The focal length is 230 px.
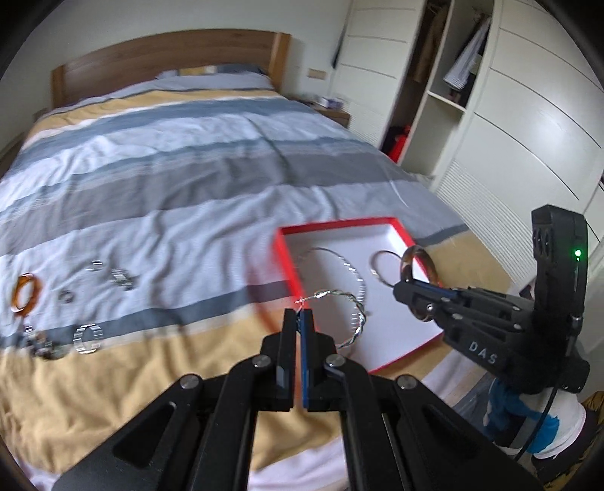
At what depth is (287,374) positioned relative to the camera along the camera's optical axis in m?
0.073

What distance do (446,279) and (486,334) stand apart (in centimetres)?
28.9

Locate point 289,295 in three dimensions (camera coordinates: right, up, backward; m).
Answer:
(-0.012, -0.050, -0.277)

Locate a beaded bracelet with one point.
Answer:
(43,346)

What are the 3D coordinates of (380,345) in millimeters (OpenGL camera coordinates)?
(100, -112, -258)

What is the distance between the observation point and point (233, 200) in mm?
372

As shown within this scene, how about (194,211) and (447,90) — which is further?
(447,90)

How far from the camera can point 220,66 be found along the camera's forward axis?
3.705 ft

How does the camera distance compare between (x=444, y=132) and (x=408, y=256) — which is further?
(x=444, y=132)

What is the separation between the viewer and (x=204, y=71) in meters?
1.088

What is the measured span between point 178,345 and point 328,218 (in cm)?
29.0

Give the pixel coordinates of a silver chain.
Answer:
(353, 268)

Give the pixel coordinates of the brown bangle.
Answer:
[428, 264]

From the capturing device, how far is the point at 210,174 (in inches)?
16.42

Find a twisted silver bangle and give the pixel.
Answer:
[356,315]

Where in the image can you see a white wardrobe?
(509, 94)

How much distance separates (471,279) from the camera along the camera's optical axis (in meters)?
0.353

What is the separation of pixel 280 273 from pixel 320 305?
65 mm

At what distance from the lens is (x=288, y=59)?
4.471 ft

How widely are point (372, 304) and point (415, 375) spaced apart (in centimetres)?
11.1

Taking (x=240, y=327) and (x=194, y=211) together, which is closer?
(x=240, y=327)

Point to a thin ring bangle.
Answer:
(381, 264)

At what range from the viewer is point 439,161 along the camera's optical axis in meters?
1.444
